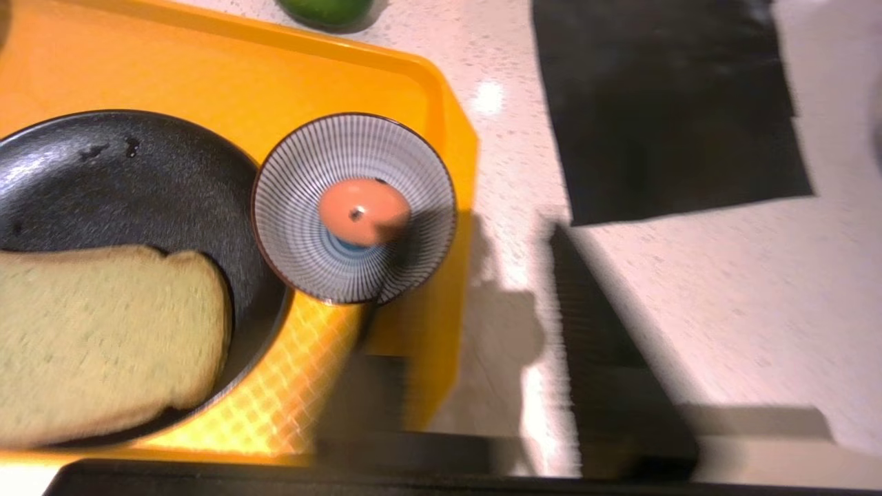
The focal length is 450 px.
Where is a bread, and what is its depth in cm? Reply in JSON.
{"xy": [114, 312], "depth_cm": 24.0}
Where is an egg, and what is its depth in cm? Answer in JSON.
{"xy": [362, 205], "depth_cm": 25.1}
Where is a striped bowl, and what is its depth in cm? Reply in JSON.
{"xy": [347, 145], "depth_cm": 26.8}
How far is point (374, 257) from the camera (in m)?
0.264
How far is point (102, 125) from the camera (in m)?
0.261
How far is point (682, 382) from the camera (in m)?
0.319
